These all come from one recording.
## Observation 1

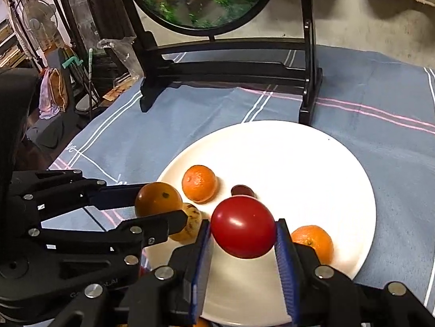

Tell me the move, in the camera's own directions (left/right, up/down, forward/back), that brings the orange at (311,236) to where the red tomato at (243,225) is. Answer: 59 mm to the left / 36 mm up / 99 mm back
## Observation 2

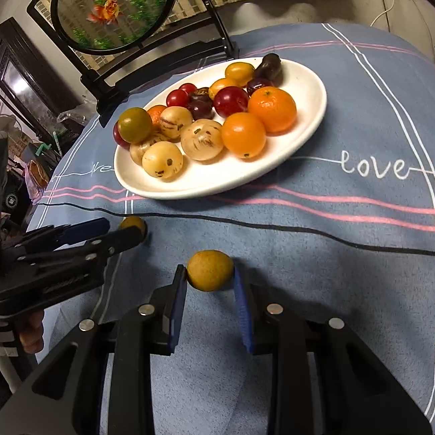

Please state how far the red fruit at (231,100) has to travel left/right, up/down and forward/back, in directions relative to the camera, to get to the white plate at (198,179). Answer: 33 mm to the left / 83 mm down / 4 mm forward
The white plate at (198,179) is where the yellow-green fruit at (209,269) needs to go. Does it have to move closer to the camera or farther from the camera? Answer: Farther
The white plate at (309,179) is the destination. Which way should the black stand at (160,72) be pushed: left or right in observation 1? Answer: Right
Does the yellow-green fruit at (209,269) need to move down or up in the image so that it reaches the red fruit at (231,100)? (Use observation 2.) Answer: Up
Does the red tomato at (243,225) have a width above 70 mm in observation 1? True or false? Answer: False
